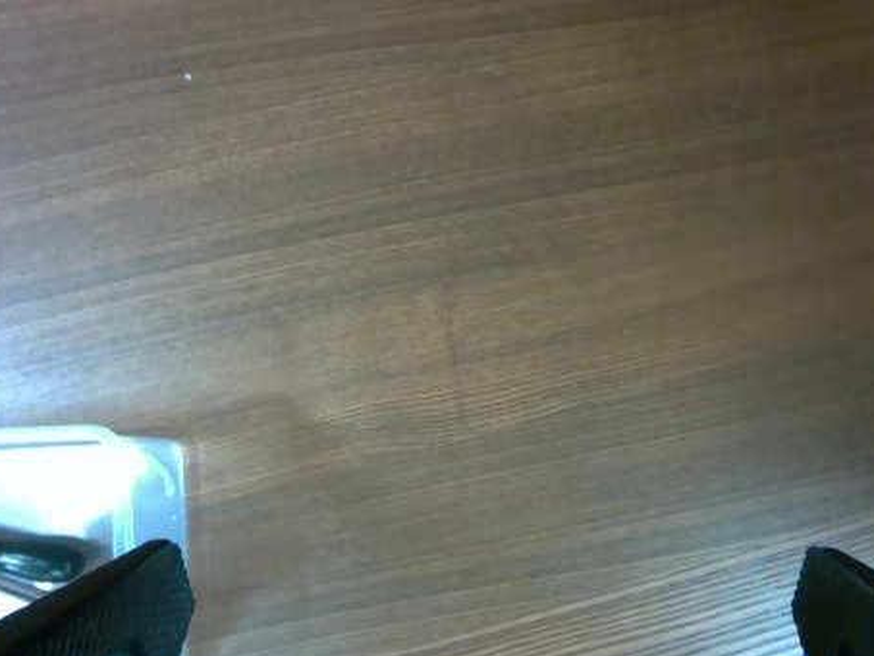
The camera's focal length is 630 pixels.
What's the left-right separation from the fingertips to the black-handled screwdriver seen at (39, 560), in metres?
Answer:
left 0.276
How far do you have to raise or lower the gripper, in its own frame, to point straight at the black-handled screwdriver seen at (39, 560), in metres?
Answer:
down 0.202
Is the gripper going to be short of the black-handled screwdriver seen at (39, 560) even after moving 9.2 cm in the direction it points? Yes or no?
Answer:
Yes
